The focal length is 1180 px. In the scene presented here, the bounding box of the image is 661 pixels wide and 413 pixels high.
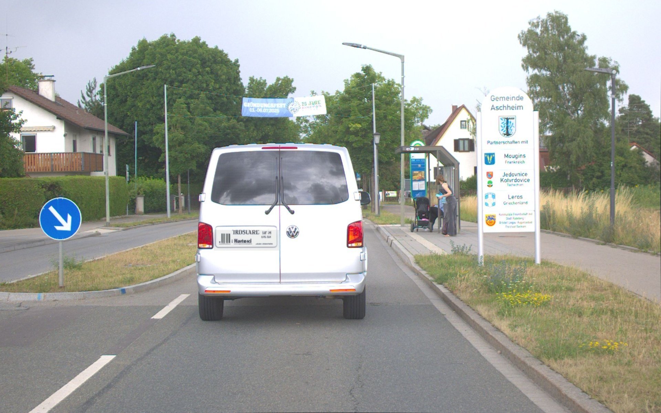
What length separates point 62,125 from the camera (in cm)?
7534

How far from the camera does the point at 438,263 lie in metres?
20.4

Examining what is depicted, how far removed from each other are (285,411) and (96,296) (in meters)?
8.36

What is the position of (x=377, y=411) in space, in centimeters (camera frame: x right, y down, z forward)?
(33, 141, 801)

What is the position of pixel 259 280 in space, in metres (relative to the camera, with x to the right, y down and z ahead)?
(-0.71, 0.80, 12.15)

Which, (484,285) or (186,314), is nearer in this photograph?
(186,314)

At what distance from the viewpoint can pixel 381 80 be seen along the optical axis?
2597 inches

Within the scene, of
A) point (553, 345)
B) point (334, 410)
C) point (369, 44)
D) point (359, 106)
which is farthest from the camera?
point (359, 106)

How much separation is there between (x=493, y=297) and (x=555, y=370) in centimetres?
525

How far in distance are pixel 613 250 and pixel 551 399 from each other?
1747 cm

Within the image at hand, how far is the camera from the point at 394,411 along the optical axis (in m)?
8.01

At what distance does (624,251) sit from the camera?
991 inches

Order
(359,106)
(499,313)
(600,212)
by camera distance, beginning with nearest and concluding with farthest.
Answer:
(499,313) → (600,212) → (359,106)

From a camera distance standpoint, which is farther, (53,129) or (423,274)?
(53,129)

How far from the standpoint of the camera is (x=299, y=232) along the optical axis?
12.1 metres

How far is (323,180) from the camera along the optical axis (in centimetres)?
1222

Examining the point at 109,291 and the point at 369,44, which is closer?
the point at 109,291

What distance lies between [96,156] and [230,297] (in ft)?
209

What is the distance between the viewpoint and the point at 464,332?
12.1 meters

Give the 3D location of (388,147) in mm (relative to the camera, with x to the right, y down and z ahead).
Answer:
(3317, -3025, 65086)

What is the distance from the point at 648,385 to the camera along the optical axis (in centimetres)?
809

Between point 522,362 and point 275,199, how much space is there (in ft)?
11.1

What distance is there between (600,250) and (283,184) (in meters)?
14.6
